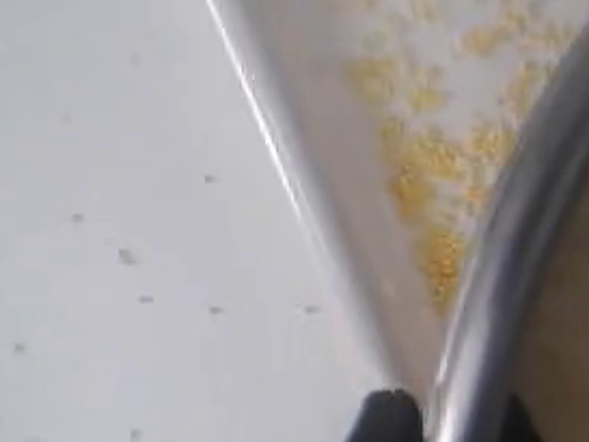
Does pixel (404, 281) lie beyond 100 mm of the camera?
yes
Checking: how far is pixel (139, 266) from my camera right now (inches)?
8.8 in
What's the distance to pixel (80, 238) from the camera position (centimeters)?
22.6 cm
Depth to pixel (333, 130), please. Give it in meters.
0.219 m
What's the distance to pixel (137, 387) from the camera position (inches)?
8.8 in
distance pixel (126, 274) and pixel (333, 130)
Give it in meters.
0.052 m
